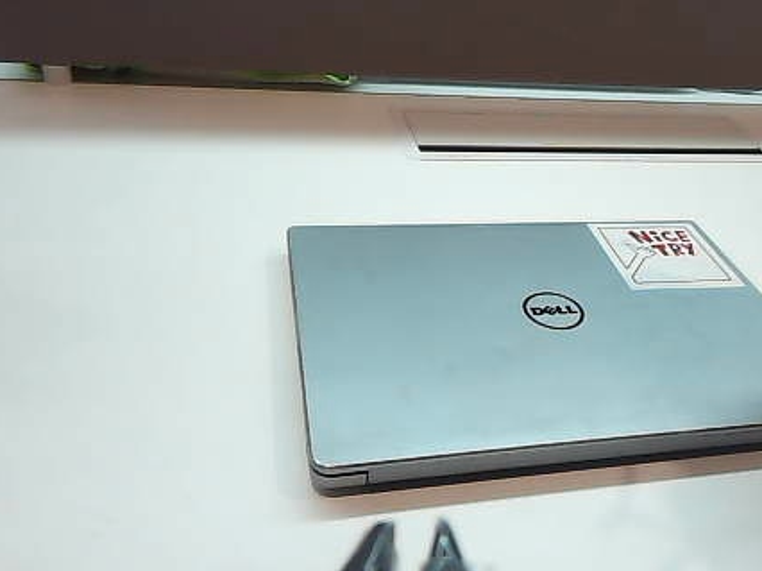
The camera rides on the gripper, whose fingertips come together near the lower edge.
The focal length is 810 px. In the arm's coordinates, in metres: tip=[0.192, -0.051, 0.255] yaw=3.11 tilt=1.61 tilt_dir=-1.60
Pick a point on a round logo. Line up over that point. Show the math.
Round logo: at (546, 308)
Where the gripper would land: below the picture
Error right in the picture: about 0.066 m
Error up in the picture: about 0.378 m
Picture right, in the arm's axes = (cos(yaw), sin(yaw)) = (cos(3.11), sin(3.11)) = (-1.000, 0.032)
Picture up, in the arm's axes = (-sin(yaw), cos(yaw)) = (-0.032, -1.000)
Move = error right * picture right + error up * picture up = 0.066 * (-1.000, 0.032) + 0.378 * (-0.032, -1.000) = (-0.078, -0.376) m
Goal = tip + move = (0.192, -0.051) + (-0.078, -0.376) = (0.114, -0.427) m
Distance to move = sqrt((-0.078)^2 + (-0.376)^2) = 0.384 m
Lined up before moving (within 0.02 m)? 0.384 >= 0.02, so no
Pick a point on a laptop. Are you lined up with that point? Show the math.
Laptop: at (471, 351)
Where the gripper would land: below the picture
Error right in the picture: about 0.019 m
Error up in the picture: about 0.327 m
Picture right, in the arm's axes = (cos(yaw), sin(yaw)) = (cos(3.11), sin(3.11)) = (-1.000, 0.032)
Picture up, in the arm's axes = (-sin(yaw), cos(yaw)) = (-0.032, -1.000)
Move = error right * picture right + error up * picture up = 0.019 * (-1.000, 0.032) + 0.327 * (-0.032, -1.000) = (-0.029, -0.326) m
Goal = tip + move = (0.192, -0.051) + (-0.029, -0.326) = (0.163, -0.377) m
Distance to move = sqrt((-0.029)^2 + (-0.326)^2) = 0.327 m
Lined up (within 0.02 m)? 0.327 >= 0.02, so no
